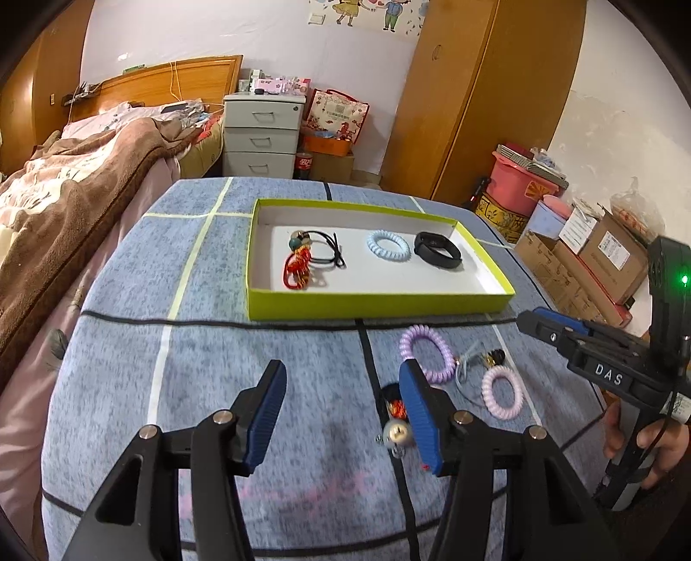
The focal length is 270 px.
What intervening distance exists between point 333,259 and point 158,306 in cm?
17.1

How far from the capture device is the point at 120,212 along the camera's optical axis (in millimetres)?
415

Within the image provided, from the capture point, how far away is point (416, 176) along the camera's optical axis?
1.194 meters

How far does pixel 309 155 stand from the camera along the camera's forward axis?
1.377 meters

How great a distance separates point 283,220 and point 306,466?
0.839 ft

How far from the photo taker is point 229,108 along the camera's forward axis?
931mm

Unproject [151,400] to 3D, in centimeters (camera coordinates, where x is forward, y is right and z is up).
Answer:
(13.3, -12.5, -6.8)

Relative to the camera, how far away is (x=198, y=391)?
0.490ft

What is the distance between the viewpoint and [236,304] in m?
0.207

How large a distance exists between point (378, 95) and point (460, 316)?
67.95 inches

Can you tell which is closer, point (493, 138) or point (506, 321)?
point (506, 321)

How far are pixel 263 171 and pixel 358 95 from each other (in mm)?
824

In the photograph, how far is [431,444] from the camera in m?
0.071

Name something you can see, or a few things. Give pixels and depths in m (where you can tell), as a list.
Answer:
- pale blue coil hair tie [388,245]
- small silver bell charm [395,434]: 0.147 m
- black wristband [437,250]
- table [216,389]: 0.155 m
- lime-green tray [376,304]: 0.210 m
- red knotted charm [296,270]: 0.231 m

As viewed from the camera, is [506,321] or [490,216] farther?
[490,216]

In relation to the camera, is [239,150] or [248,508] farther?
[239,150]

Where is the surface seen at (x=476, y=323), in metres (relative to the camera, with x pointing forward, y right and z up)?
(0.251, 0.140, -0.028)

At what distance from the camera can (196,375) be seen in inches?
6.18
